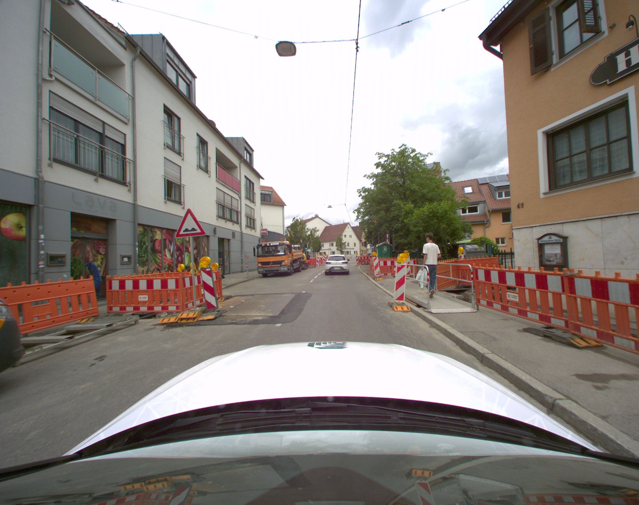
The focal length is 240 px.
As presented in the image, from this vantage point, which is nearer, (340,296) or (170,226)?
(340,296)

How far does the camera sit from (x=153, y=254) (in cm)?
1146

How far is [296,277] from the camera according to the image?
15.7 metres

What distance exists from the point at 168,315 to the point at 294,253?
11.9m

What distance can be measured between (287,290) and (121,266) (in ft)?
21.9

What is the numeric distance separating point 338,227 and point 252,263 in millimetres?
52017

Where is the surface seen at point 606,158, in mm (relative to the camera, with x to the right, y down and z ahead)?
(5785, -1867, 4891)

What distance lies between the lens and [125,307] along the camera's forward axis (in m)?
6.49

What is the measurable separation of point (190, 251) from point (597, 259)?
54.1 ft

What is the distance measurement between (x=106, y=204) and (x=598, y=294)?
13.5m

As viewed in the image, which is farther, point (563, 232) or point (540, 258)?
point (540, 258)

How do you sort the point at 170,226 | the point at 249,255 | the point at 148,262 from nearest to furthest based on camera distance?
1. the point at 148,262
2. the point at 170,226
3. the point at 249,255

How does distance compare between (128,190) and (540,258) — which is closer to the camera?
(540,258)

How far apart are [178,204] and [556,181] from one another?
15483mm

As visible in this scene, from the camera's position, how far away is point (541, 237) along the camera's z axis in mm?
5686

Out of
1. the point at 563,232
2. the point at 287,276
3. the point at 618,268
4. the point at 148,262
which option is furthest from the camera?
the point at 287,276

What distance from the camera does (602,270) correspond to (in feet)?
15.6

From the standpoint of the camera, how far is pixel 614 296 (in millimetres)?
3037

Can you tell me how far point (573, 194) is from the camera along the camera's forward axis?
511cm

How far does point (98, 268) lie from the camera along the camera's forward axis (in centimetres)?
909

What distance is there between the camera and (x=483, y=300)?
5509 millimetres

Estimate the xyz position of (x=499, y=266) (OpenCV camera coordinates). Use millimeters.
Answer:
(5252, 443, 7158)

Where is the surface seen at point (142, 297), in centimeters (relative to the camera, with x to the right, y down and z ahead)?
(-575, 147, 757)
